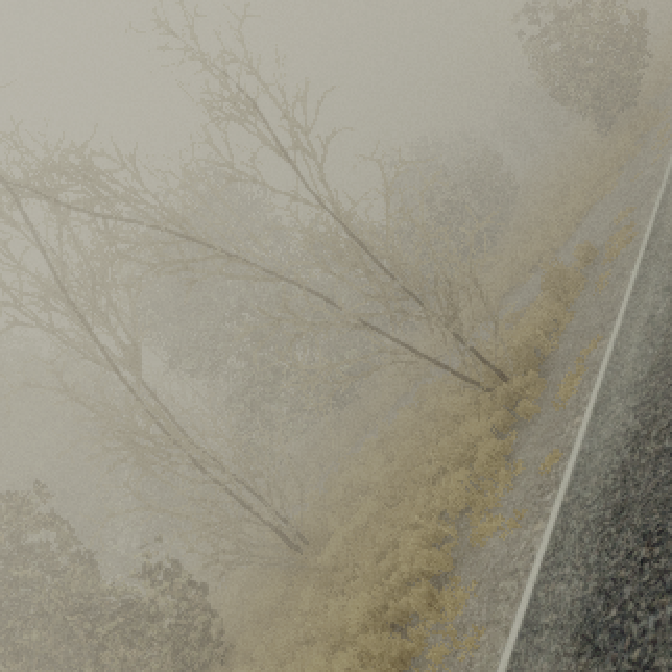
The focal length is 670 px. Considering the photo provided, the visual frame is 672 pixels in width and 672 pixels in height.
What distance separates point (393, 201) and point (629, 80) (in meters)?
18.3

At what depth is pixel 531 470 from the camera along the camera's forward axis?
959cm

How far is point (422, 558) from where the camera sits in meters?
9.85

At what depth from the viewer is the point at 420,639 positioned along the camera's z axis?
8.61 metres

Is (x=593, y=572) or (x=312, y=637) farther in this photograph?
(x=312, y=637)

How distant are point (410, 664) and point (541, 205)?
71.2ft

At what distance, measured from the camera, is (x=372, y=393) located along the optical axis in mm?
26894

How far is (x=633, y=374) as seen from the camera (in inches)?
336

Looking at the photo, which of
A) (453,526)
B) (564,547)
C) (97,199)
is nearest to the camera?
(564,547)

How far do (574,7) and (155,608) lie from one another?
2226cm

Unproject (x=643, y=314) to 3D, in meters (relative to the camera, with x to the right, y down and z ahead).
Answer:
(4.72, -0.34, 9.75)

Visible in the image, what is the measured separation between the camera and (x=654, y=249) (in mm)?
11578

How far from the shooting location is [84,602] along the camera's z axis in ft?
54.6

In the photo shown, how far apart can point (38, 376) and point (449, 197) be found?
19939 mm

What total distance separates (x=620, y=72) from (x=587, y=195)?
18.4ft

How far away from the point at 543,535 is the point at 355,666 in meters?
3.13

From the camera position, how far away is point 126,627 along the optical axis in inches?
600

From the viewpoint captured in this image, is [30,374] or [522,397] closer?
[522,397]

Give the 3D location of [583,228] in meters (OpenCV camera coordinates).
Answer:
(7.33, -3.18, 18.94)

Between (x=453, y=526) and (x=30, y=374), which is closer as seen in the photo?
(x=453, y=526)

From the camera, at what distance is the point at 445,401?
15.2 metres

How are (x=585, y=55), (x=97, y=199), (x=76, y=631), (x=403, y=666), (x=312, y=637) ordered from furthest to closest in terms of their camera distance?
(x=585, y=55) > (x=76, y=631) > (x=312, y=637) > (x=97, y=199) > (x=403, y=666)
